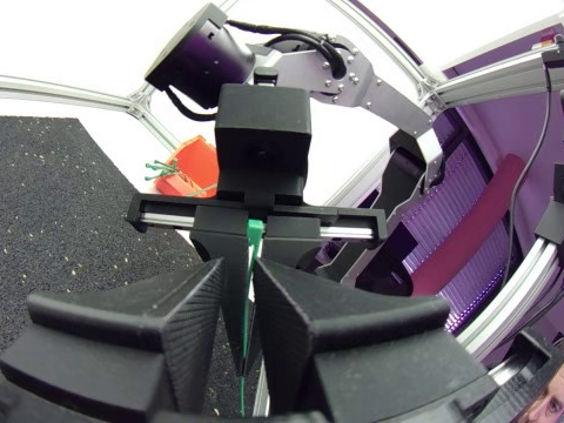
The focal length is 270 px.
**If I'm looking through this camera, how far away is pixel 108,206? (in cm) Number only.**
35.5

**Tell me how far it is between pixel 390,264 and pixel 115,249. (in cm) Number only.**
136.0

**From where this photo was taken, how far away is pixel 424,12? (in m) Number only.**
0.479

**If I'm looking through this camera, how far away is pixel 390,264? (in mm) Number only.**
1364

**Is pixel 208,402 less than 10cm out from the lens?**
No.

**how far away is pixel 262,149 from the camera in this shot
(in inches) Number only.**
4.7

